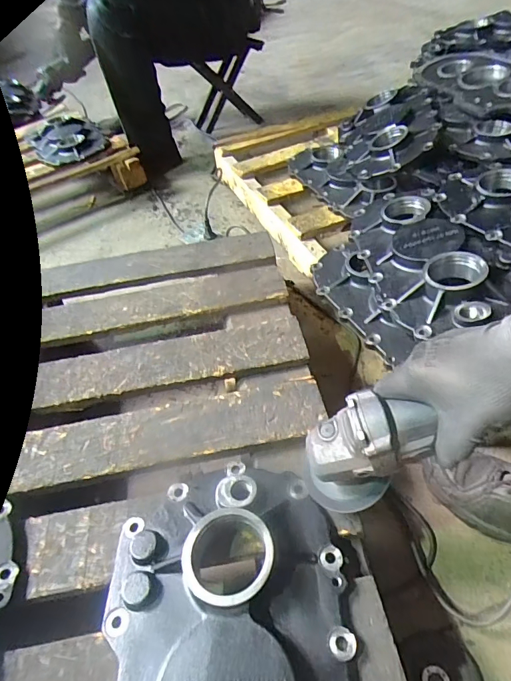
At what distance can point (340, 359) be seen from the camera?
78.2cm

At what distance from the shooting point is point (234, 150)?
1.243 metres

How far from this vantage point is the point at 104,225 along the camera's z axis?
46.55 inches

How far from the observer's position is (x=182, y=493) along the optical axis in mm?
475

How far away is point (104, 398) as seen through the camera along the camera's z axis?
0.601 metres

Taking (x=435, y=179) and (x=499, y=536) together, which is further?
(x=435, y=179)

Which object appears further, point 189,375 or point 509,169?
point 509,169

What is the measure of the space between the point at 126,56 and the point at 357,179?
70.5cm

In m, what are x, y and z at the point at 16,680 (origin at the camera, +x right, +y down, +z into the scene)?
(-0.216, 0.308, 0.380)

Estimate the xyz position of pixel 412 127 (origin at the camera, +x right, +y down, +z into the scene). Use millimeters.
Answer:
(343, -465, 916)

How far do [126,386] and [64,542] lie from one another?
212 millimetres

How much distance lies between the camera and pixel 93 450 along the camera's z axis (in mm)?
536

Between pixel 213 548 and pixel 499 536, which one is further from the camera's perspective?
pixel 499 536

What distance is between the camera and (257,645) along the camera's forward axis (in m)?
0.354

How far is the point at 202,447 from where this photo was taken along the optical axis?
525 mm

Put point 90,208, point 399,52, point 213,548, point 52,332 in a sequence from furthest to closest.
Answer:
1. point 399,52
2. point 90,208
3. point 52,332
4. point 213,548

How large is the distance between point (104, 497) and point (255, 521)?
1.022ft

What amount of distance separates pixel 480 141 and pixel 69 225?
1.068 m

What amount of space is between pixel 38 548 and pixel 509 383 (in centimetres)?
49.1

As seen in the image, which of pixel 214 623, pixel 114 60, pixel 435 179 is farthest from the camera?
pixel 114 60

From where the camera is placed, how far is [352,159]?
3.257ft

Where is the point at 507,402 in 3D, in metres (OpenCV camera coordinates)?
(0.187, 0.046, 0.312)

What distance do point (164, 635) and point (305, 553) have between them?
0.148m
